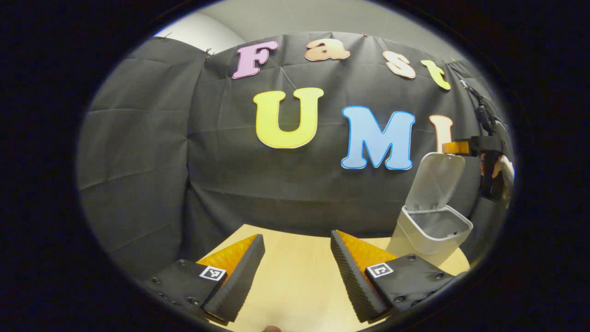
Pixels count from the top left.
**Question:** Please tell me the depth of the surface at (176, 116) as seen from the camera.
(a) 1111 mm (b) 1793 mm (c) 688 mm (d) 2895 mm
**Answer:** (c)

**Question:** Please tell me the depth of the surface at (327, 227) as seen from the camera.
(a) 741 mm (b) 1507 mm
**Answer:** (a)

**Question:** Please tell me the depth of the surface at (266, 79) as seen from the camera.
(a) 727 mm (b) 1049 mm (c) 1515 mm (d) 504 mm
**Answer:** (a)

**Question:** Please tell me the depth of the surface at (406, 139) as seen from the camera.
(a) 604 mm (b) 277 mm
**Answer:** (a)

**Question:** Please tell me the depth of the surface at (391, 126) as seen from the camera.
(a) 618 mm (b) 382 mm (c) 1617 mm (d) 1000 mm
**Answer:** (a)

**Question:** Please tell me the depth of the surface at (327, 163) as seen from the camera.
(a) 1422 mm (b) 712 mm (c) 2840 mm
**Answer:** (b)

